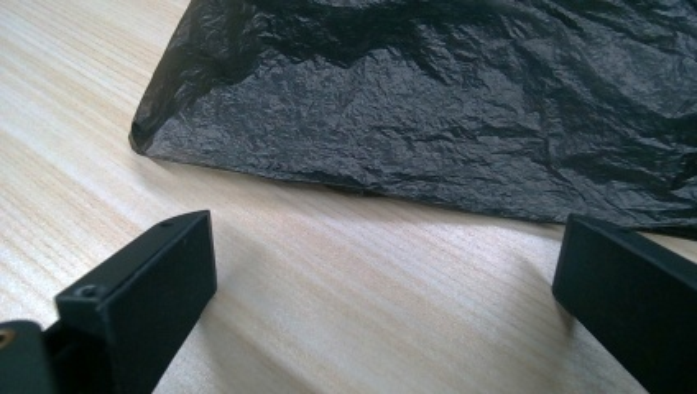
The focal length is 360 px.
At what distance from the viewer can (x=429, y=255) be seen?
0.370 feet

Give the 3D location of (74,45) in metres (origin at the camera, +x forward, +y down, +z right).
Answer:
(0.146, -0.063, -0.113)

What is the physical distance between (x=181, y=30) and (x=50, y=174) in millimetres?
72

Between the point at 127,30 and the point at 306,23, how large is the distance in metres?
0.078

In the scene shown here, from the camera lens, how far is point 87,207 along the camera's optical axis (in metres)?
0.117

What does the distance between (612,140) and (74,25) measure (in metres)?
0.213

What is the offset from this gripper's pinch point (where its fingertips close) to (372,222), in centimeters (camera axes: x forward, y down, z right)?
(0.5, 0.2, -0.1)

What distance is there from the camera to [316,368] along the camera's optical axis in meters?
0.098

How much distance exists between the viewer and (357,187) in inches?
4.70

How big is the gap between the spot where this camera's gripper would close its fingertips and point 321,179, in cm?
2.3

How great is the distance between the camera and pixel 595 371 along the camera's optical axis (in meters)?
0.098

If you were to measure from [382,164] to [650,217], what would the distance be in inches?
3.44

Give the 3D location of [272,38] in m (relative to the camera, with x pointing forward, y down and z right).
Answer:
(0.133, -0.059, -0.028)

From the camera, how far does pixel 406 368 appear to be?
0.098m

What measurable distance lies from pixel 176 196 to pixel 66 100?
6.2 centimetres

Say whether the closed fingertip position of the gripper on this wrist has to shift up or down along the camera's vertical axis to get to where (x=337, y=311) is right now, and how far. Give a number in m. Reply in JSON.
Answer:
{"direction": "down", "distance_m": 0.027}

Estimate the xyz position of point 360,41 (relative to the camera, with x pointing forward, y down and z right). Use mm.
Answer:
(136, -59, 5)

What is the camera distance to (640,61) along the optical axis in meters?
0.135

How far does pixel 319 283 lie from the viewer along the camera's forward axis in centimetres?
10.9

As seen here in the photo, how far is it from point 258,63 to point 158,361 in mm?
102

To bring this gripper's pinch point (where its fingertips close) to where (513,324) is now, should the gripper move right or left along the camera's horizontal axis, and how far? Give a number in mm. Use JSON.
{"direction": "right", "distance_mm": 40}

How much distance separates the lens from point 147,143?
0.400 feet
